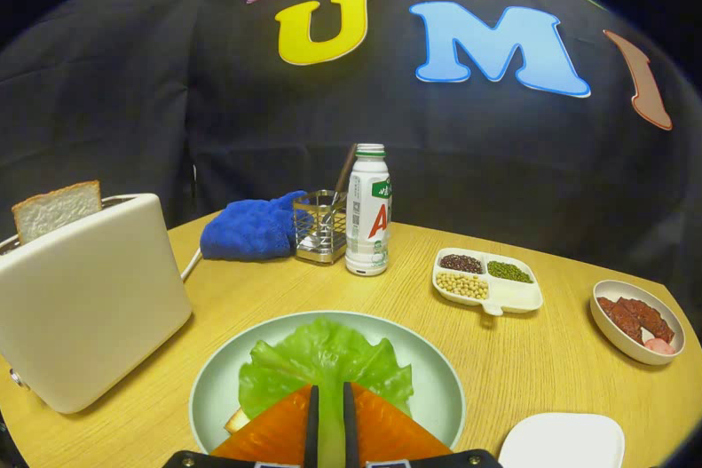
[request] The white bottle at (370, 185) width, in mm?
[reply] 59 mm
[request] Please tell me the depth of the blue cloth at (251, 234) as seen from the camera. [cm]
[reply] 43 cm
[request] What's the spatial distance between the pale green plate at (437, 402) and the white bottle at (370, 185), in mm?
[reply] 291 mm
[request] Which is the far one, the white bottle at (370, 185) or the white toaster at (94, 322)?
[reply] the white bottle
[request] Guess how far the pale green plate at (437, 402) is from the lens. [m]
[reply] 0.19 m
